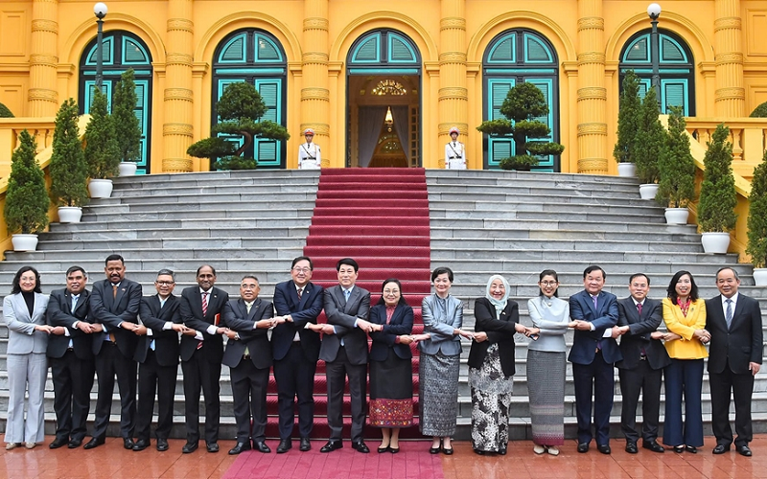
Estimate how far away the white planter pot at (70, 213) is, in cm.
1295.3
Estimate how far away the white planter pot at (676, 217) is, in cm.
1268.0
